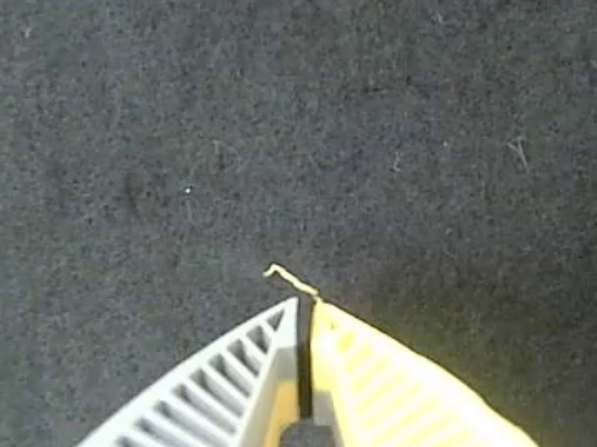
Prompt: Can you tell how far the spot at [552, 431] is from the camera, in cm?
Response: 13.9

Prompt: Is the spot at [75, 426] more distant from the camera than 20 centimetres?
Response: no

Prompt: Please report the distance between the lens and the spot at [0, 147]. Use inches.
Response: 6.8

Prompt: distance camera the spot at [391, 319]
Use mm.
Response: 148

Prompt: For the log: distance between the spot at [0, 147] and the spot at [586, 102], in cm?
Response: 12.6

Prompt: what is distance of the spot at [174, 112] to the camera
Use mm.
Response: 165

